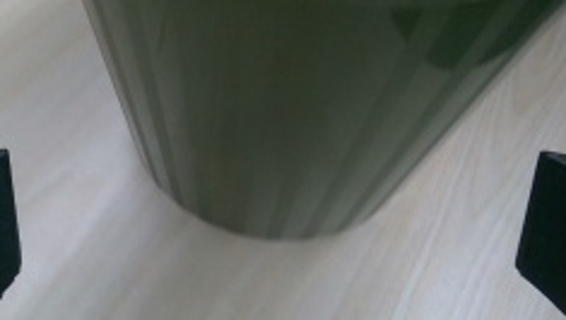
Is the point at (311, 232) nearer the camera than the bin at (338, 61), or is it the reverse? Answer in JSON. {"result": "bin at (338, 61)"}
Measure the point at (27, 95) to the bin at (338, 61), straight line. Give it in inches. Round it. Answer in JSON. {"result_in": 9}
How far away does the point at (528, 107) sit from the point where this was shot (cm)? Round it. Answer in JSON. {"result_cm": 33}
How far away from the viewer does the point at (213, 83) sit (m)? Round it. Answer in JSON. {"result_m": 0.15}
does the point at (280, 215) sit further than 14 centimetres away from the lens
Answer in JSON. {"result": true}
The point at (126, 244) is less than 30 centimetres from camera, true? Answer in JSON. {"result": true}
